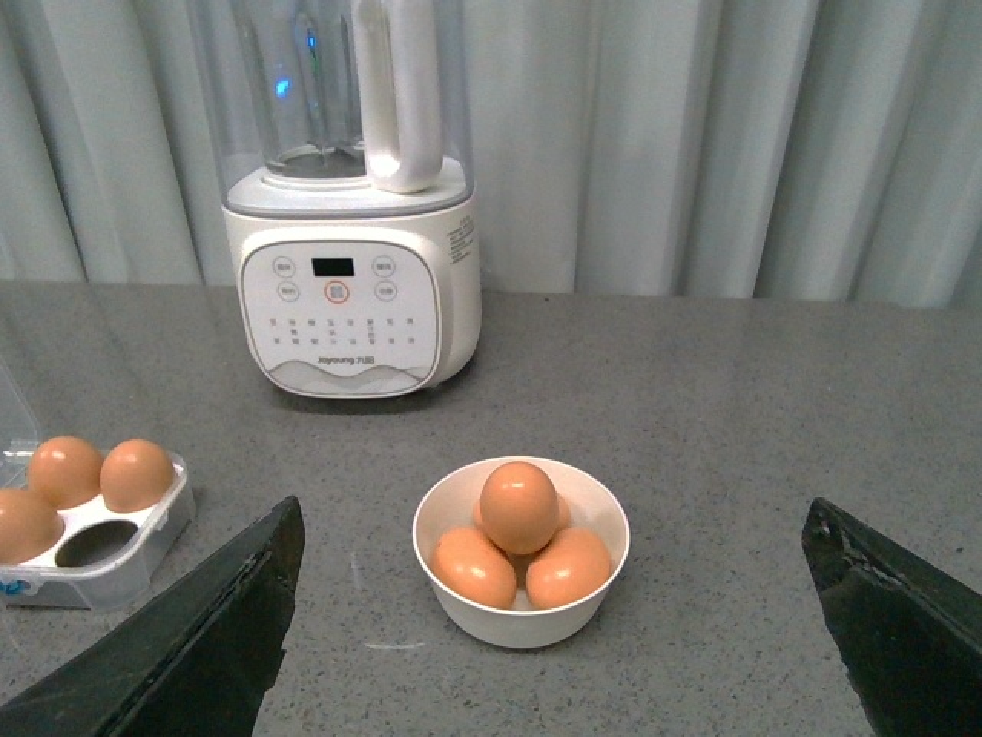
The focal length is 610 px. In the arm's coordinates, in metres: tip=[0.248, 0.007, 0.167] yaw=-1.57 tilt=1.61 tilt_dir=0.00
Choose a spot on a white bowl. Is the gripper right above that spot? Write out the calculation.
White bowl: at (522, 622)
Where the gripper would land: below the image
Offset right in the image ≈ 0.004 m
Offset up in the image ≈ 0.132 m
Image right, in the arm's axes = (cos(yaw), sin(yaw)) = (cos(-1.57), sin(-1.57)) = (0.001, -1.000)
Image up, in the arm's axes = (-sin(yaw), cos(yaw)) = (1.000, 0.001)
Move = offset right × image right + offset up × image up = 0.004 × (0.001, -1.000) + 0.132 × (1.000, 0.001) = (0.132, -0.004) m
New position = tip + move = (0.248, 0.007) + (0.132, -0.004) = (0.380, 0.003) m
Length of the move = √(0.132² + (-0.004)²) = 0.132 m
Lined up (within 0.02 m)? 0.132 ≥ 0.02, so no
